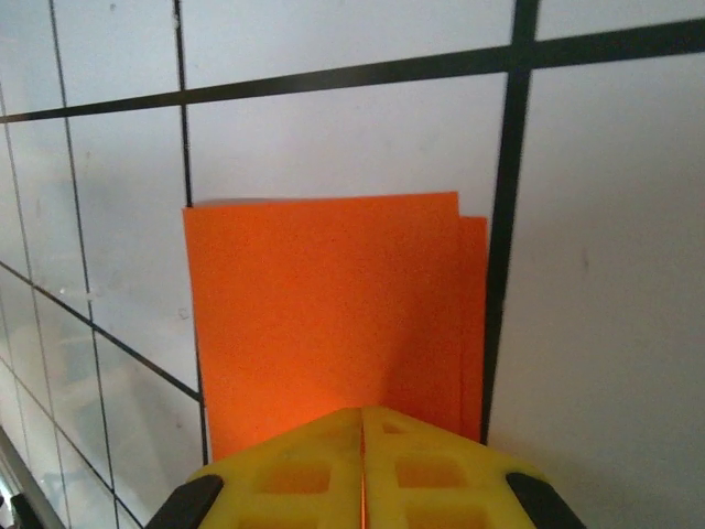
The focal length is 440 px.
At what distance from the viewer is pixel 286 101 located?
0.10 meters

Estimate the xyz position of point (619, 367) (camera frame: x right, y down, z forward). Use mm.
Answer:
(40, 15, 65)

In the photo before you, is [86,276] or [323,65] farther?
[86,276]

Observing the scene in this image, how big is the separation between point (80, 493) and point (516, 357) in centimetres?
32.8

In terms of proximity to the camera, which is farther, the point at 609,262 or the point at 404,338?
the point at 404,338

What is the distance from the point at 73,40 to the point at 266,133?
4.92 inches

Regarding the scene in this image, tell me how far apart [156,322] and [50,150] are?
11.6 cm

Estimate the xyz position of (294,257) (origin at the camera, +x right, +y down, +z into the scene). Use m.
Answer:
(-0.014, -0.003, 0.107)

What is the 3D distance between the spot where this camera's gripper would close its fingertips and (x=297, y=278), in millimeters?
38

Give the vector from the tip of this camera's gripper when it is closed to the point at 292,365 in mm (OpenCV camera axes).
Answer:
(-18, -9, 21)

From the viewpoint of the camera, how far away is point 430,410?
0.292 ft

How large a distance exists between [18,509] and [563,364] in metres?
0.57

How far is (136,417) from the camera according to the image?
7.80 inches

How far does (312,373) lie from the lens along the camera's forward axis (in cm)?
11.0

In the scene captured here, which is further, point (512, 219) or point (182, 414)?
point (182, 414)

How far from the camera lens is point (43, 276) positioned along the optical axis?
25.8 centimetres

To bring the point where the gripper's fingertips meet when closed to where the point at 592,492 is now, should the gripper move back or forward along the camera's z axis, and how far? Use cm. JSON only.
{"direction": "back", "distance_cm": 2.2}

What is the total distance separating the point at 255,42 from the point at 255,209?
4.0 cm

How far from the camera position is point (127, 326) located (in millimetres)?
185

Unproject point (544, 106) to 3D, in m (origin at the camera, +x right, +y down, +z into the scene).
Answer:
(0.029, -0.025, 0.065)

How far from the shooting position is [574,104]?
0.06 m

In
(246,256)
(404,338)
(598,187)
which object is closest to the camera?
(598,187)

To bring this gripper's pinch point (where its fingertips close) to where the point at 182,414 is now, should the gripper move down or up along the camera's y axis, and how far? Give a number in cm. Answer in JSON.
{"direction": "down", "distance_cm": 2.1}

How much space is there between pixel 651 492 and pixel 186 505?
2.66 inches

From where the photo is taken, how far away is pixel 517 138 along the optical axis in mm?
69

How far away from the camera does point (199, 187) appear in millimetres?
130

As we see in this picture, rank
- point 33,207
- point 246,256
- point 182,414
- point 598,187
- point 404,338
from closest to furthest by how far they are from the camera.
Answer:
point 598,187, point 404,338, point 246,256, point 182,414, point 33,207
